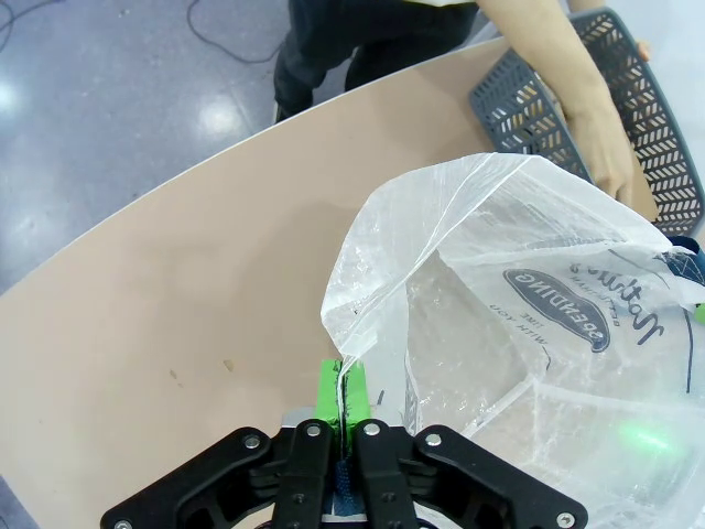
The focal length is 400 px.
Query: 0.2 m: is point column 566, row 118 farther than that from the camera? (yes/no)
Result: yes
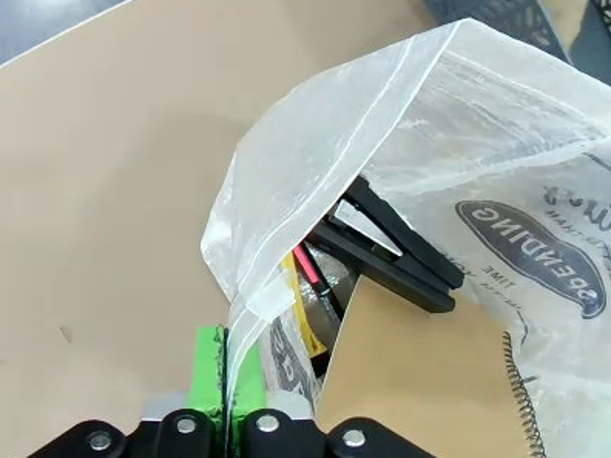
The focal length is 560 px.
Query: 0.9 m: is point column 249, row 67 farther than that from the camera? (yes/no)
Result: no
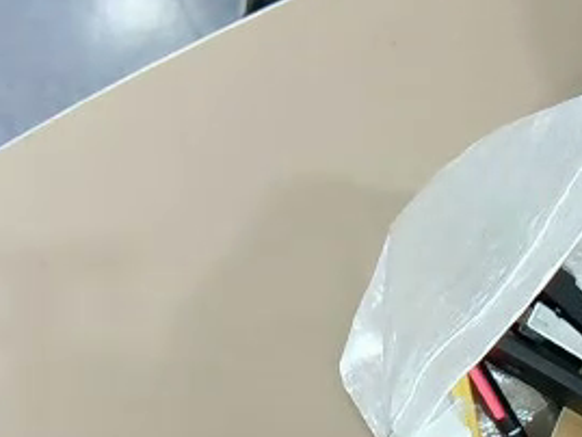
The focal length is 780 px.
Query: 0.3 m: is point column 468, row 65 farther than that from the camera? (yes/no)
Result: yes
